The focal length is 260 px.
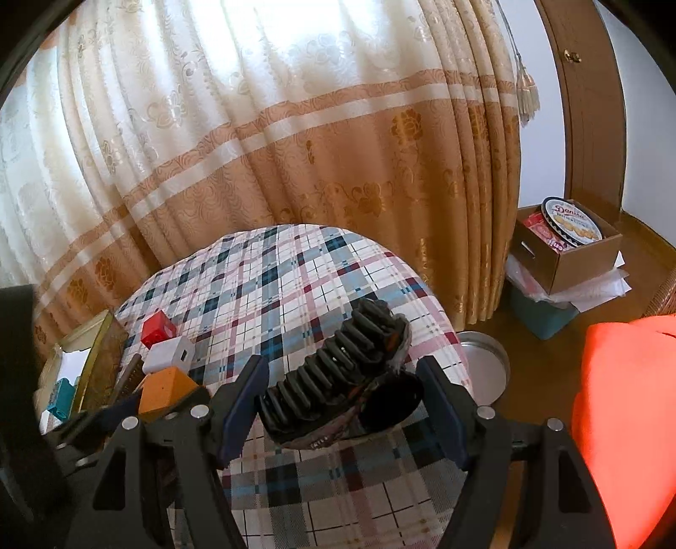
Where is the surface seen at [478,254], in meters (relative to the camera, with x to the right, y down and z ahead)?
(0.350, -0.092, 0.592)

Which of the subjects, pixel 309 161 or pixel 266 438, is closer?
pixel 266 438

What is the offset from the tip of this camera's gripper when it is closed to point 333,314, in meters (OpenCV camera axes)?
(-0.007, -0.018, 0.071)

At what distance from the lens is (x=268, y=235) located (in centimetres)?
35.9

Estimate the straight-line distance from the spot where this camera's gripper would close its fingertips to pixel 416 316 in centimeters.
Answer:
6.8

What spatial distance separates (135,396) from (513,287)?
90.2cm

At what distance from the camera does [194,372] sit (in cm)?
20.3

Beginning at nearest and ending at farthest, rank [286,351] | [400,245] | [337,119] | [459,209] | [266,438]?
[266,438] → [286,351] → [337,119] → [459,209] → [400,245]

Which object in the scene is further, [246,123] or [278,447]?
[246,123]

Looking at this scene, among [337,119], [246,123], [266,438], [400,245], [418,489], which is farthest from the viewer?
[400,245]

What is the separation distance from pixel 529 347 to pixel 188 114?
1.064 meters

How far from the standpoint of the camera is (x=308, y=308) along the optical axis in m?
0.217

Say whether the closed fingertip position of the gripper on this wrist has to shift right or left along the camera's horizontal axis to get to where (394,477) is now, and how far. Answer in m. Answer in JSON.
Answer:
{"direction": "right", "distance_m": 0.024}

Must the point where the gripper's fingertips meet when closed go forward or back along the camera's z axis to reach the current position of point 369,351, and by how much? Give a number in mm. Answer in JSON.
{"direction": "back", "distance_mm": 35}

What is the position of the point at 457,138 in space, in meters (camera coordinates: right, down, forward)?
(0.237, -0.309, 0.422)

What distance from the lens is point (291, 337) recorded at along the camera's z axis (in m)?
0.198

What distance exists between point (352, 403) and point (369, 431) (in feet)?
0.087

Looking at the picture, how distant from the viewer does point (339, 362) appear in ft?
0.314

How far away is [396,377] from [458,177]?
51.8 cm

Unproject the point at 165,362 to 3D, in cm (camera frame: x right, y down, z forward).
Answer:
(-15.9, 6.5, 19.1)

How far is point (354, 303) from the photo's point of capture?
201 mm

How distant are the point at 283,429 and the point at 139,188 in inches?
20.86

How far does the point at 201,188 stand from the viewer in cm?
39.9

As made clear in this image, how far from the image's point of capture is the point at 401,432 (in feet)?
0.379

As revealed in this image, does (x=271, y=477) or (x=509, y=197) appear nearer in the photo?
(x=271, y=477)

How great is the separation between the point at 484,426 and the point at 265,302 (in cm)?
22.2

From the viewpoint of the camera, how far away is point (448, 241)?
59.4 cm
